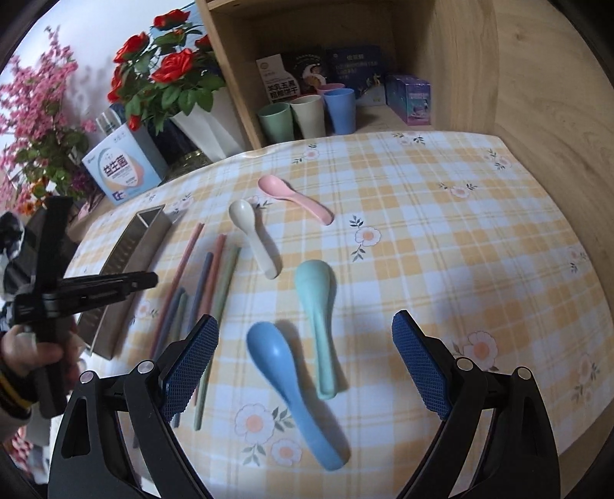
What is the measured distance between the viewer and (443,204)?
0.885 feet

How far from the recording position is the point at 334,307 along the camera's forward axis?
0.22 m

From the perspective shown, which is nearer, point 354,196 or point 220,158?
point 354,196

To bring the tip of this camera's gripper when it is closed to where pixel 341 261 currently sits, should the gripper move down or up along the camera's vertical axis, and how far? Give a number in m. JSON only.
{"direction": "up", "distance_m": 0.029}

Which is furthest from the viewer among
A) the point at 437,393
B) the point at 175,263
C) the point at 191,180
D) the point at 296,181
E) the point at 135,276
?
the point at 191,180

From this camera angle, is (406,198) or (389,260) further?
(406,198)

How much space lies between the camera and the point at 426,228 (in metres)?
0.25

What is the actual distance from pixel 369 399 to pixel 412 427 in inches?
1.81

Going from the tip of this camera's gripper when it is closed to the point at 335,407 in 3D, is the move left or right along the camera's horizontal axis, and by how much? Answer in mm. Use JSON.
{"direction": "right", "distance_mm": 26}

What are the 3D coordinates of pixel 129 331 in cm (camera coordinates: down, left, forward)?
(10.9, 24.6, 25.8)

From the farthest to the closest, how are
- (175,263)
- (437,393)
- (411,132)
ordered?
(411,132), (175,263), (437,393)

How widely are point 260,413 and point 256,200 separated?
0.30 m

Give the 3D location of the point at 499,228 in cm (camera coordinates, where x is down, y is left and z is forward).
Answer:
(-3.4, -25.1, 22.4)

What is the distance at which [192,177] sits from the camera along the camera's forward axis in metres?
0.49

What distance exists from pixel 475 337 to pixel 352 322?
121 millimetres

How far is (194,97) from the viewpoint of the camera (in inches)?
12.13

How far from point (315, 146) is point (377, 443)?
0.46 m

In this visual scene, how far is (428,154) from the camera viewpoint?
0.35 m

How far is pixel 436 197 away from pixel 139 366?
347 millimetres

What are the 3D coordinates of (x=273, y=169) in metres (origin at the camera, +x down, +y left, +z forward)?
(-0.155, 0.053, 0.410)

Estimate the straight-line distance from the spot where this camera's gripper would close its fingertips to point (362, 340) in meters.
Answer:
0.09

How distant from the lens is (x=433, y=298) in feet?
0.66

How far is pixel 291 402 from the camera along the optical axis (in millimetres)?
162

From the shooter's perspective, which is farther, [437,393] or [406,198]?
[406,198]

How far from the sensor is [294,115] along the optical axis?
1.460ft

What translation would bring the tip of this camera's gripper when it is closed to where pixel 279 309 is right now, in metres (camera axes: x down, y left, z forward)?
(0.018, 0.024, 0.107)

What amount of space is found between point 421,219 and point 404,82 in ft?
1.26
